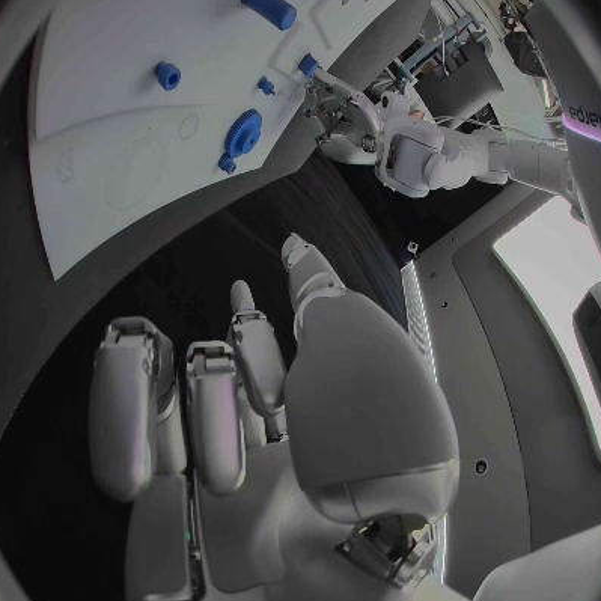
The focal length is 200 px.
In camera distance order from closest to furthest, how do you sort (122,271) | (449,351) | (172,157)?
(172,157), (122,271), (449,351)

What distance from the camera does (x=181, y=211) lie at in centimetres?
27.0

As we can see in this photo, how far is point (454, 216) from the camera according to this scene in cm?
239.8

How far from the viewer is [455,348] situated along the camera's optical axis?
152.1cm

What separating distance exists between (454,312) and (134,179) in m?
2.378

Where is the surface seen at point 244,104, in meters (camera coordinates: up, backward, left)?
(0.190, -0.198, 0.065)

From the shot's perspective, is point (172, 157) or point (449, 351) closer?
point (172, 157)

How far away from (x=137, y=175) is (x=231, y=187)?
0.261 m

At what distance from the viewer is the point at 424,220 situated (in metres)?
2.495

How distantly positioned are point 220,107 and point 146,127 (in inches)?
3.45

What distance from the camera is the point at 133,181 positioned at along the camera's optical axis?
0.133 metres

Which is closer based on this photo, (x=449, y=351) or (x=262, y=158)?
(x=262, y=158)

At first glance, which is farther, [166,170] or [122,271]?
[122,271]

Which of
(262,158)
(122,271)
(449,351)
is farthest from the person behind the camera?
(449,351)

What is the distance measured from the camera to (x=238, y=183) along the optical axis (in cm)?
39.3

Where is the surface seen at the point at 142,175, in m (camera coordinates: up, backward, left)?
(0.095, -0.139, 0.142)

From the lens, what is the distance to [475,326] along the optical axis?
4.862ft

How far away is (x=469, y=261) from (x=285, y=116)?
2647 millimetres

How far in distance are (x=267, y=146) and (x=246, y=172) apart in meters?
0.063

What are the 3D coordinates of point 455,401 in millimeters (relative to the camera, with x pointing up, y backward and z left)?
(-618, -1258, -1248)

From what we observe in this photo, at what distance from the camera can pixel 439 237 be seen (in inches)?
100.71

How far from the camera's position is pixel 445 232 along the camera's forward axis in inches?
99.05

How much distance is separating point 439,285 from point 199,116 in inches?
103.70
